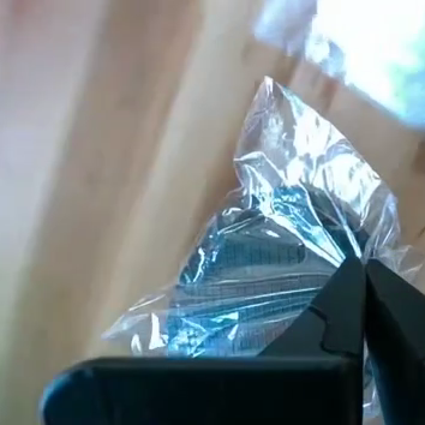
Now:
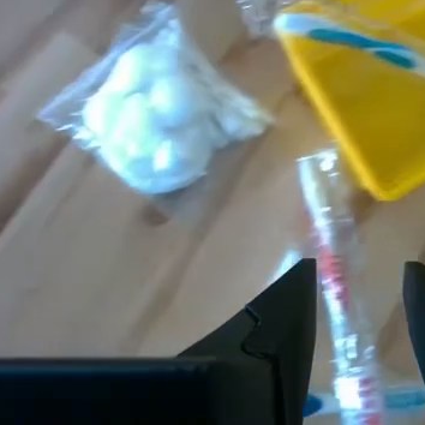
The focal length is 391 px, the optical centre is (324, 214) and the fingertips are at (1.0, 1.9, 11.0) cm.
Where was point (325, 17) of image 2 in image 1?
out of view
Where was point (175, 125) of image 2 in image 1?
out of view
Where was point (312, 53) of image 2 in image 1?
out of view
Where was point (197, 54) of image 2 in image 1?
out of view
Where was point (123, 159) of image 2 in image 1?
[393, 78]
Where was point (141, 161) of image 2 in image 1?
[419, 77]
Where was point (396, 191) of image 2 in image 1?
out of view
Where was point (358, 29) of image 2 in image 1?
out of view
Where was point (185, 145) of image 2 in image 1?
out of view
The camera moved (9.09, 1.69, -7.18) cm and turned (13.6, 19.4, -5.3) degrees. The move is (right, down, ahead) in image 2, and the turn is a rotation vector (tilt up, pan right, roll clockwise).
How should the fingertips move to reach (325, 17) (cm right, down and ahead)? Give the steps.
Same point in image 1: out of view, so can't triangulate
Depth: about 19.5 cm
Right of the camera = (x - centre x) * depth / focal length = (325 - 324) * 19.5 / 391 = 0.0 cm
Down from the camera = (y - centre y) * depth / focal length = (17 - 214) * 19.5 / 391 = -9.8 cm
From the fingertips = (right, down, depth) - fingertips = (0.0, -9.8, 19.5) - (1.0, 1.9, 11.0) = (-1.0, -11.7, 8.5) cm
Would the fingertips close on that exact spot? no
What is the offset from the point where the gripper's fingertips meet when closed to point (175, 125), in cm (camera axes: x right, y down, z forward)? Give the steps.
Same point in image 1: out of view, so can't triangulate
Depth: about 21.6 cm
Right of the camera = (x - centre x) * depth / focal length = (175 - 324) * 21.6 / 391 = -8.2 cm
Down from the camera = (y - centre y) * depth / focal length = (125 - 214) * 21.6 / 391 = -4.9 cm
From the fingertips = (right, down, depth) - fingertips = (-8.2, -4.9, 21.6) - (1.0, 1.9, 11.0) = (-9.2, -6.8, 10.6) cm
Would the fingertips close on that exact spot? no
